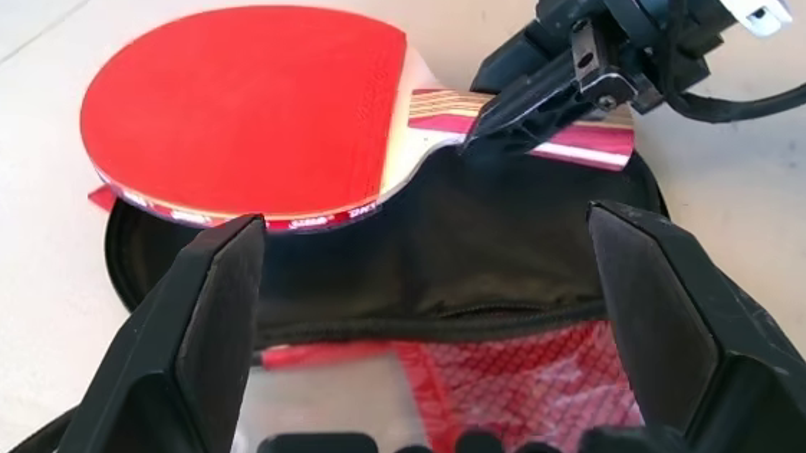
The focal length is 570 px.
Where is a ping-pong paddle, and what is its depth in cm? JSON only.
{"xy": [295, 115], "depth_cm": 25.0}
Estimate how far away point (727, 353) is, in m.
0.072
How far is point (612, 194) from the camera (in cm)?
26.5
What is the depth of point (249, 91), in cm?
25.4
